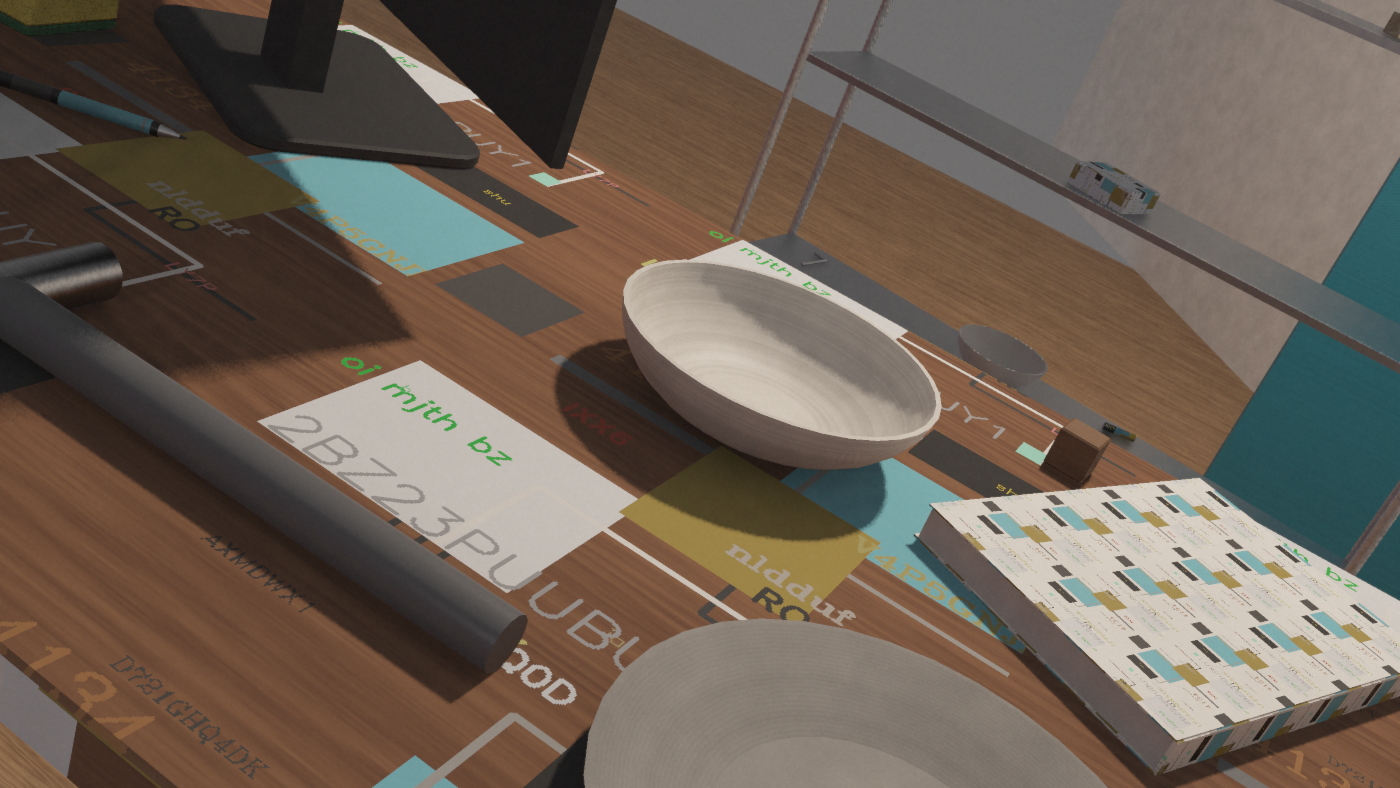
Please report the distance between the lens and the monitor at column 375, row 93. Along the camera's viewing axis, the monitor at column 375, row 93 is 95.0 centimetres out.
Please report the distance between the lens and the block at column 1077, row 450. Along the camera's viewing axis, the block at column 1077, row 450 is 81.6 centimetres out.
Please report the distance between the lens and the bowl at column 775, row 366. Along the camera's viewing axis, the bowl at column 775, row 366 is 79.4 centimetres out.
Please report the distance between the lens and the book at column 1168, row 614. Along the camera's viewing axis, the book at column 1168, row 614 is 67.3 centimetres out.
